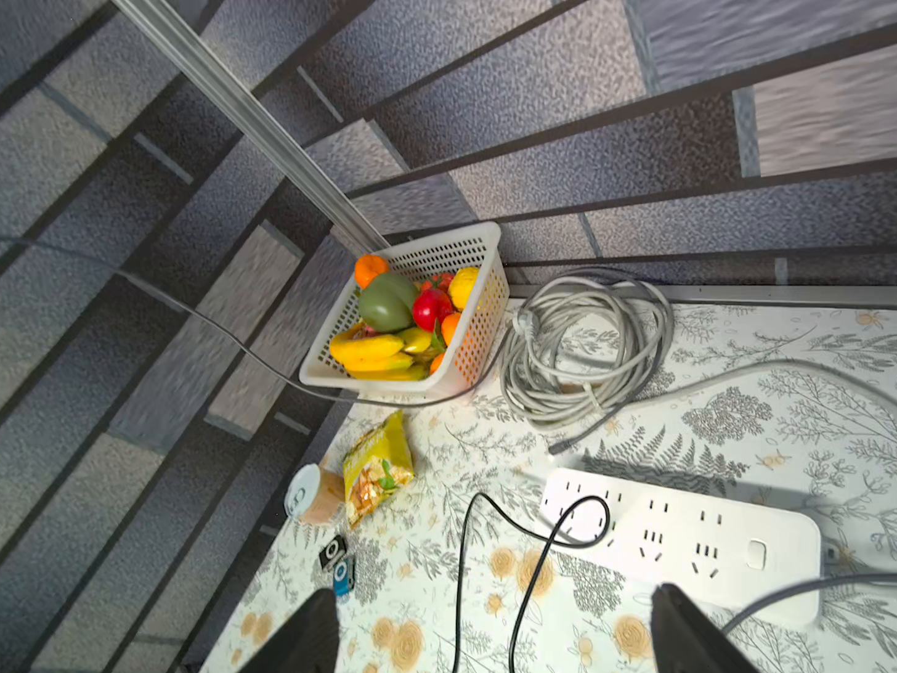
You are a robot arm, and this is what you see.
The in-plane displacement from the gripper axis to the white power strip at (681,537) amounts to 157 mm right and 180 mm down.
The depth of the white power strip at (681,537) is 344 mm.
